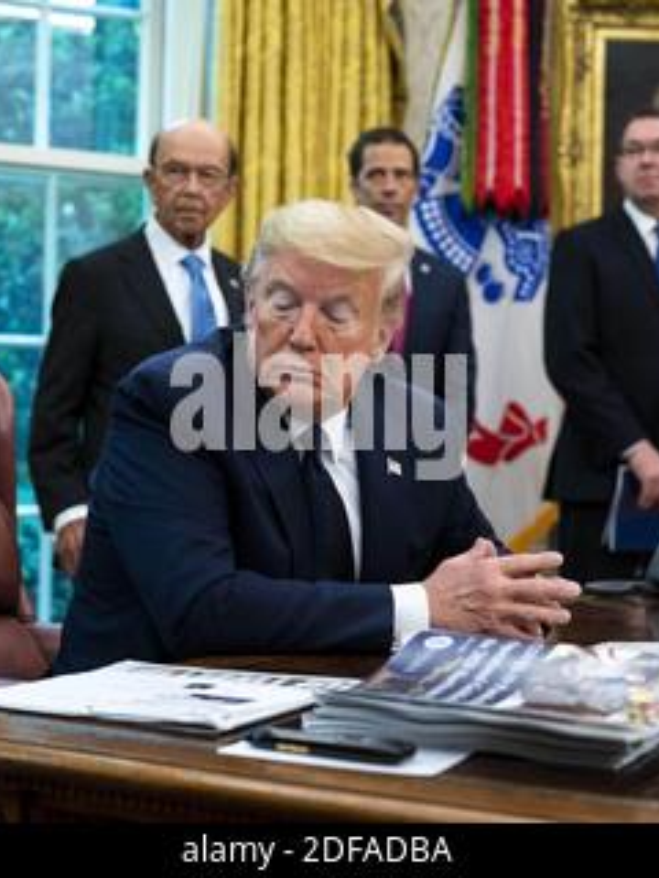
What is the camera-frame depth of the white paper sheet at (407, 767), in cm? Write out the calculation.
Edges: (217, 752), (459, 764)
True size across the view ≈ 18.8 cm
Size in pixels = √((459 - 217)² + (764 - 752)²) = 242 px
Focal length ≈ 1560 px
Distance = focal length × true size / size in pixels = 1560 × 18.8 / 242 = 121.2 cm
